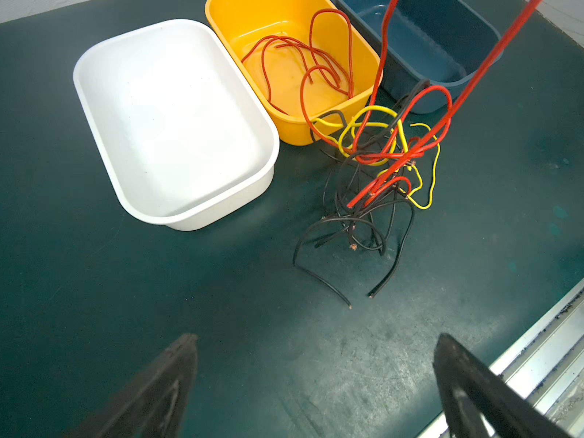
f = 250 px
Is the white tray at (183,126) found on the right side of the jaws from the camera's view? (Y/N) N
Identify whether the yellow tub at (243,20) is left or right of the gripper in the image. left
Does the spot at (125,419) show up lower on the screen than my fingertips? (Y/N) Y
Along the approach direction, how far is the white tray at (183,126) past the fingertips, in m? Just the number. 0.285
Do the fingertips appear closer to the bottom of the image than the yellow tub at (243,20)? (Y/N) Y
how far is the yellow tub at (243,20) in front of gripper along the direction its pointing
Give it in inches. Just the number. 15.8
